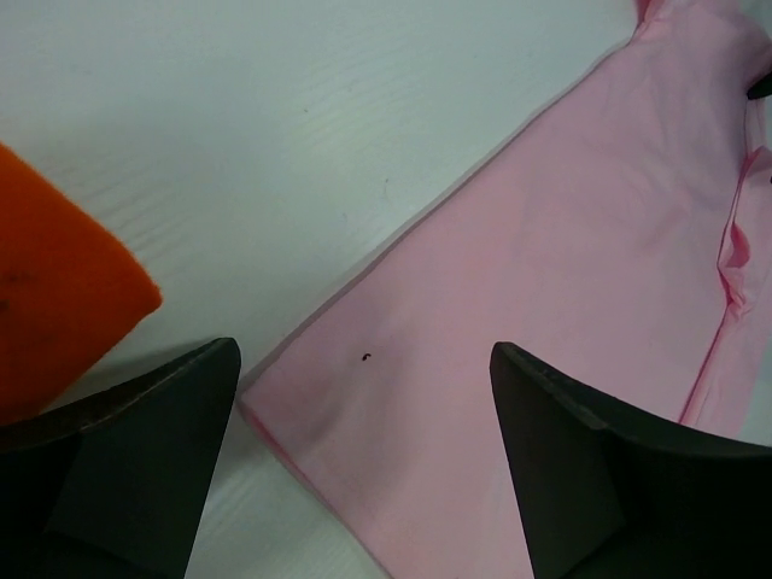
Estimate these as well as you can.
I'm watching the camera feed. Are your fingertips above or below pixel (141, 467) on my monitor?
above

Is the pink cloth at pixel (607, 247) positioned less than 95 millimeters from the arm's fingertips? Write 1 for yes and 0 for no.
0

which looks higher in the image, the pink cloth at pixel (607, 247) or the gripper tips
the pink cloth at pixel (607, 247)

